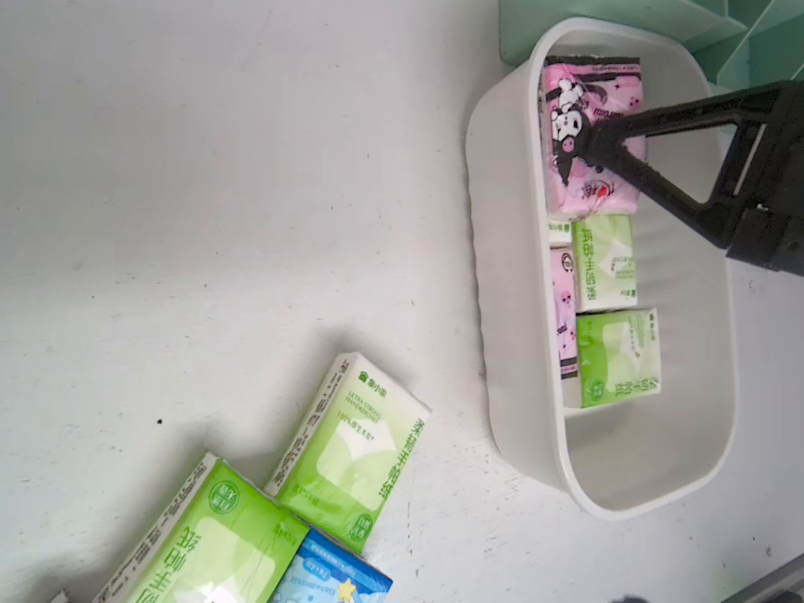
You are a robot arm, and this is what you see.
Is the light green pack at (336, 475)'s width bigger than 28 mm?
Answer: Yes.
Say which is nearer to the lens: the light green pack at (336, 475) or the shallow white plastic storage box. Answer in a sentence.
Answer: Pretty sure it's the light green pack.
